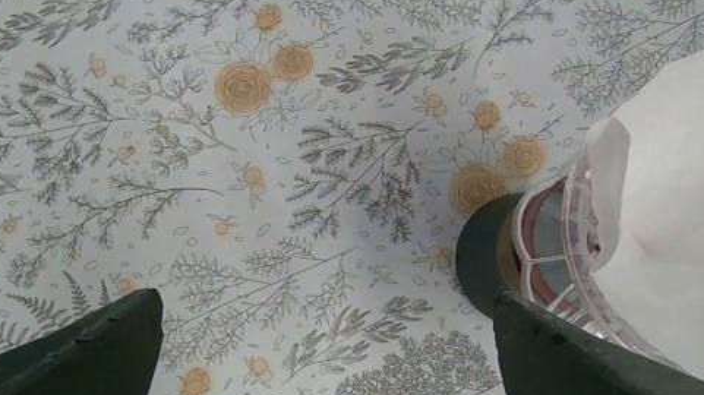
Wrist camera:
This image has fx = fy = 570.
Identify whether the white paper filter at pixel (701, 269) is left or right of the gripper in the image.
right

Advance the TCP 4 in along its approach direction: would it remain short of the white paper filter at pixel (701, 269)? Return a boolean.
false

